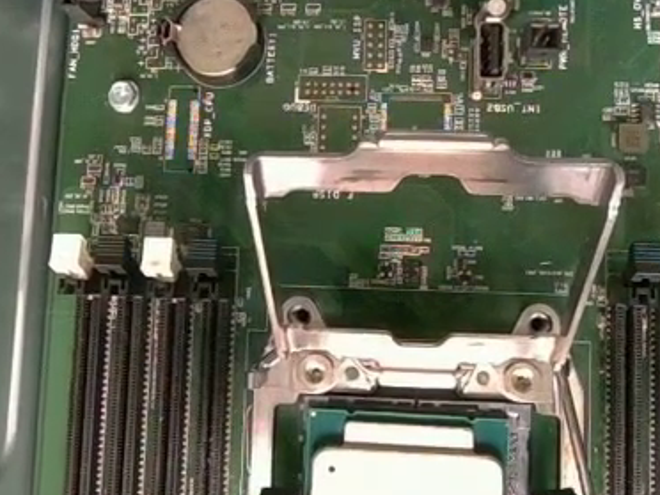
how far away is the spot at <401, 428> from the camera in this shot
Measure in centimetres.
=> 15.8 centimetres.
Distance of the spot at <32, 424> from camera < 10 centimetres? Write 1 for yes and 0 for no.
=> 0
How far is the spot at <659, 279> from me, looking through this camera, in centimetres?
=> 15.0 centimetres.
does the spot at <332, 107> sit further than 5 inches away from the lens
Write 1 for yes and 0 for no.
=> 1
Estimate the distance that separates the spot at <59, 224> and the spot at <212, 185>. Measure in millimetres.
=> 39 millimetres.
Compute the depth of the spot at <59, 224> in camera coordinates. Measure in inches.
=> 6.9 inches.
